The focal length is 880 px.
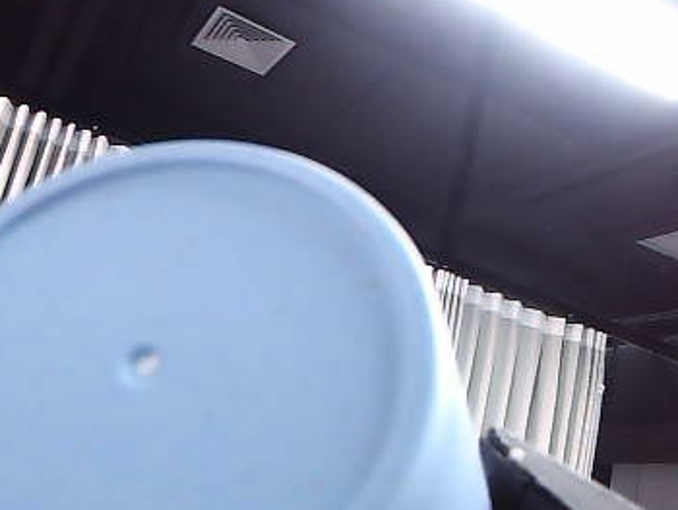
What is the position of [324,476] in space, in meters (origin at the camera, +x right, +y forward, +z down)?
(-0.001, 0.080, 0.020)

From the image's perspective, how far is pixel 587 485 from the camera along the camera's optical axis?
0.372ft

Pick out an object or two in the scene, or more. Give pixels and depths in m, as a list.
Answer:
- pale cup (154, 421): 0.084 m

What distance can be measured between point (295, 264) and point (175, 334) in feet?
0.049

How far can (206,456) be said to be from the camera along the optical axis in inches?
3.20

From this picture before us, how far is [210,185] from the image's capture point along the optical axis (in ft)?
0.330

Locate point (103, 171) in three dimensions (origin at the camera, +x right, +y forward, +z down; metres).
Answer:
(-0.028, 0.102, -0.010)

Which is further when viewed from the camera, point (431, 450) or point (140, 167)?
point (140, 167)

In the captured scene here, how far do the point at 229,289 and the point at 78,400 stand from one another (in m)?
0.019

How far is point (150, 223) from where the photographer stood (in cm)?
9.8

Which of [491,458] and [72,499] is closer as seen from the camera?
[72,499]

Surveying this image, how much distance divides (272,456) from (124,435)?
0.048 feet

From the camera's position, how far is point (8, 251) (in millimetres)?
96

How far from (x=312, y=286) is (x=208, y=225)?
0.048 ft

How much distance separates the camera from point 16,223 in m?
0.098

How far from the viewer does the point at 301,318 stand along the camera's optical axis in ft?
0.294

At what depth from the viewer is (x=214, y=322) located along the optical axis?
0.090 metres
